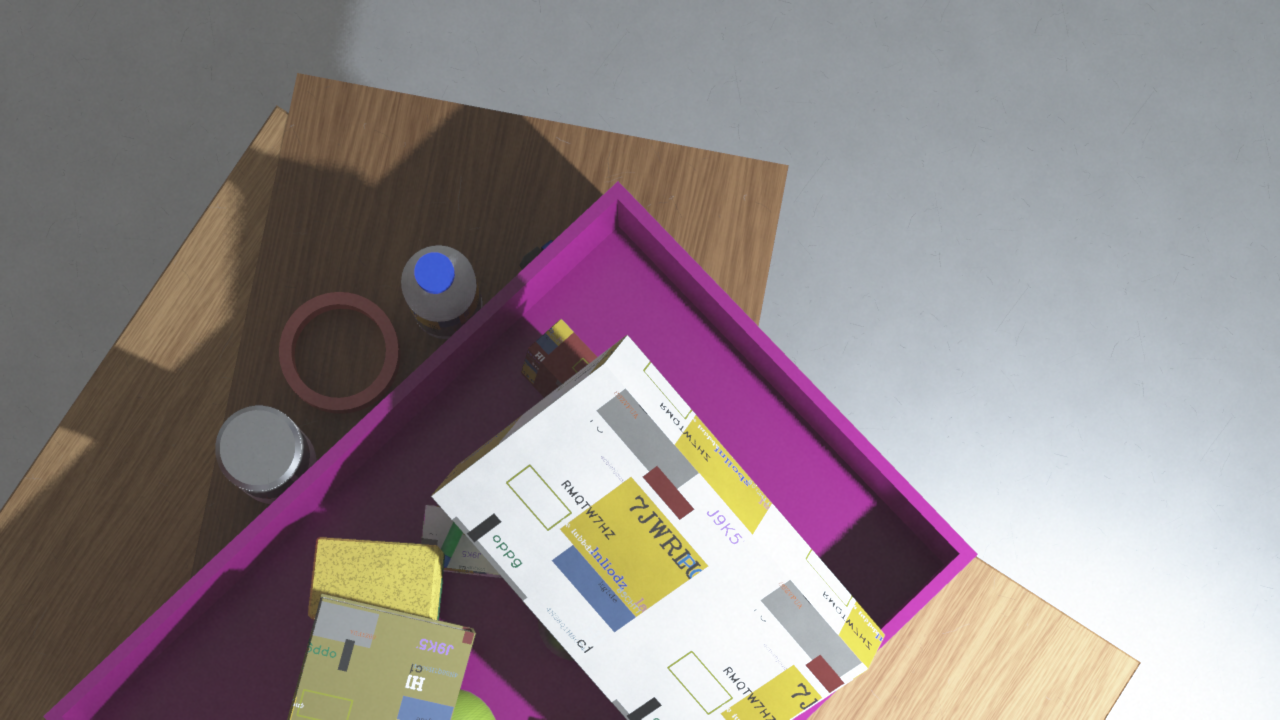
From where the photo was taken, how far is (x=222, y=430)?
232.7 centimetres

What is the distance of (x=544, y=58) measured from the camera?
10.406 feet

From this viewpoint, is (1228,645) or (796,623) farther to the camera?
(1228,645)

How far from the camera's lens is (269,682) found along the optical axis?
7.933 feet

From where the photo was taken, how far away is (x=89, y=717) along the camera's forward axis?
7.887 feet

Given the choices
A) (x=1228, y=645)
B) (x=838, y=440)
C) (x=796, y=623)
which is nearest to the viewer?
(x=796, y=623)

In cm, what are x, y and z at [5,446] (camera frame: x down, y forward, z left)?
(8.9, 311.5, 65.2)

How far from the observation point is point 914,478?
10.209 feet

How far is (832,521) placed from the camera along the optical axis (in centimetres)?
243.6

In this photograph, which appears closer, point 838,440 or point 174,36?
point 838,440

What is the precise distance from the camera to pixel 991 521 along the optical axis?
10.189 feet

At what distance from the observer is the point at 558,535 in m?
2.268

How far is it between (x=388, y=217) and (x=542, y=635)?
371mm

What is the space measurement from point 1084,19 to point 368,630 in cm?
125.2

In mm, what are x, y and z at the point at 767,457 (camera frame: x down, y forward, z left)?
(79, 2443, -103)

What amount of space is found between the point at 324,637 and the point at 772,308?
973 mm

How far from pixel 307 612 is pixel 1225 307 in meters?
1.153
